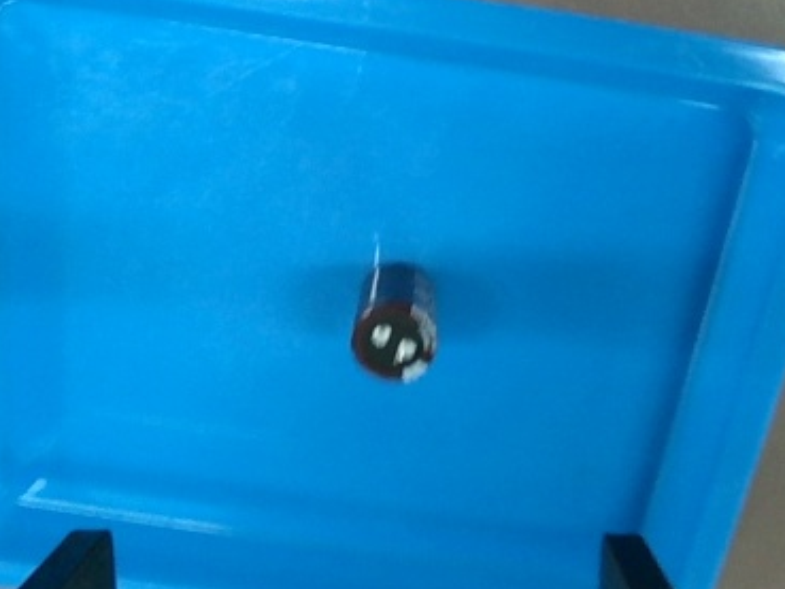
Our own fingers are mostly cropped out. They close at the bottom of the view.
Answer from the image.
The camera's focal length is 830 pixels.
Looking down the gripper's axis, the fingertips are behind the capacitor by 11.9 cm.
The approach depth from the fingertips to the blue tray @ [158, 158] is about 15.5 cm.
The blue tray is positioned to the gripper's left.
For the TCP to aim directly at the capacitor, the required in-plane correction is 0.5 cm right and 3.0 cm up.
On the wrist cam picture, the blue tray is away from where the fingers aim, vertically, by 9.1 cm up.
